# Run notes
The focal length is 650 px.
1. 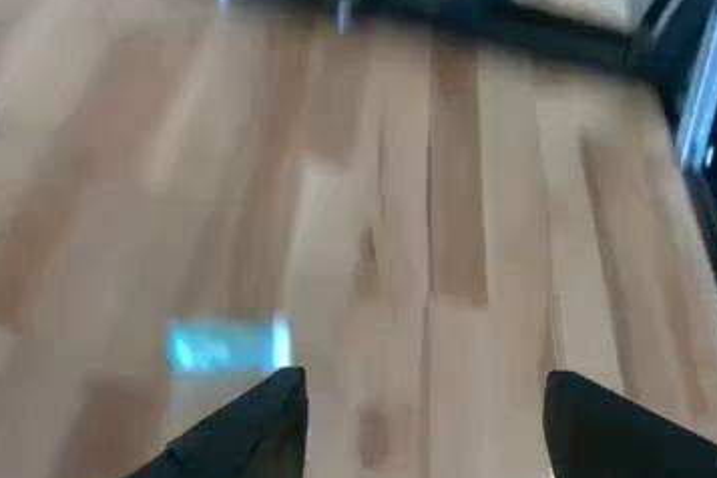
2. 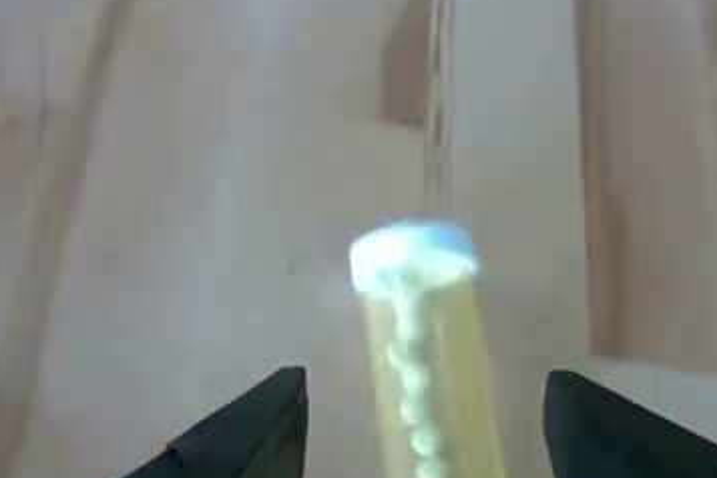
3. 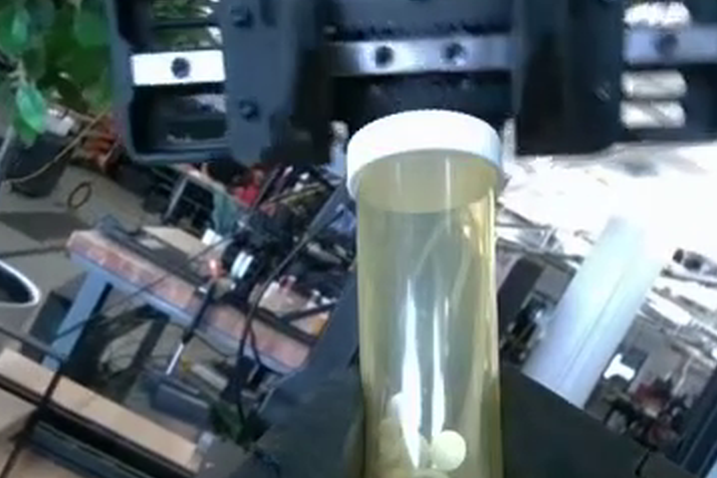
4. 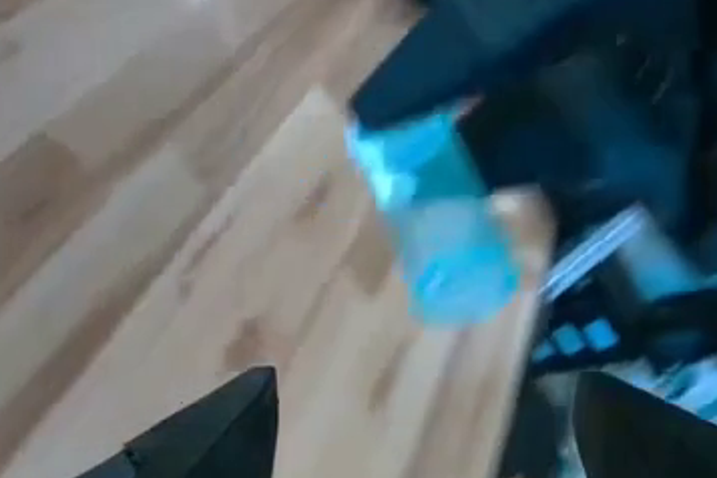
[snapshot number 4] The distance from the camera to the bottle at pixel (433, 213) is 195 mm.
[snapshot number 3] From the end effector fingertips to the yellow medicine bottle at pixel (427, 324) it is 19 mm.
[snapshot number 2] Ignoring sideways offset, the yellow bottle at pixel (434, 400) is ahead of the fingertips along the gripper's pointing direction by 29 mm.
